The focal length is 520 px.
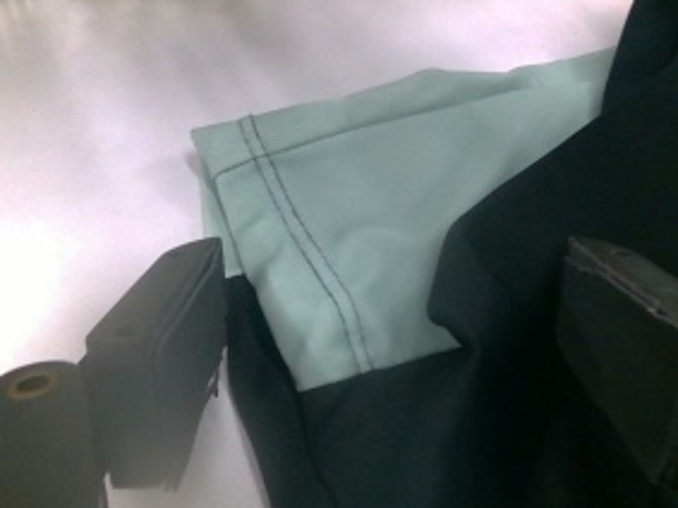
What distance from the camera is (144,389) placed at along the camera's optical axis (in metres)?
0.06

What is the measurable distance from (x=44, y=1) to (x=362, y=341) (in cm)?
16.5

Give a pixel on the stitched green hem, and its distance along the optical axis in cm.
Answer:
(341, 219), 10.1 cm

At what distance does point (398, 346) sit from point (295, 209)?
0.110ft

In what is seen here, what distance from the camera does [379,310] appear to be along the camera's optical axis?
9.2 centimetres

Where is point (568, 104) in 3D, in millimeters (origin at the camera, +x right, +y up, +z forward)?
(56, 36, 125)

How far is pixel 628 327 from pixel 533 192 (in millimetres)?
31

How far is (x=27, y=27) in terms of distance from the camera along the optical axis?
16.4 centimetres

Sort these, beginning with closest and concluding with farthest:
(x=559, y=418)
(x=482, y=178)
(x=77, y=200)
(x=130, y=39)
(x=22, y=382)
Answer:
(x=22, y=382) → (x=559, y=418) → (x=482, y=178) → (x=77, y=200) → (x=130, y=39)

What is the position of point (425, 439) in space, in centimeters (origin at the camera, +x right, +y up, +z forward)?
(1.3, -2.8, 8.0)

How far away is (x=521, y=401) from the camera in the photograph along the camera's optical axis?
0.08 metres

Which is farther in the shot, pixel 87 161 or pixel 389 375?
pixel 87 161

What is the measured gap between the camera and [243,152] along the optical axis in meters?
0.11

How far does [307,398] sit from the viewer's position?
0.281 ft

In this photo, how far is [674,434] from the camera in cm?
6.4

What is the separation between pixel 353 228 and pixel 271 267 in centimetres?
1.7

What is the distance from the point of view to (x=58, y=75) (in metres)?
0.15

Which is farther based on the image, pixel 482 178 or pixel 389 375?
pixel 482 178
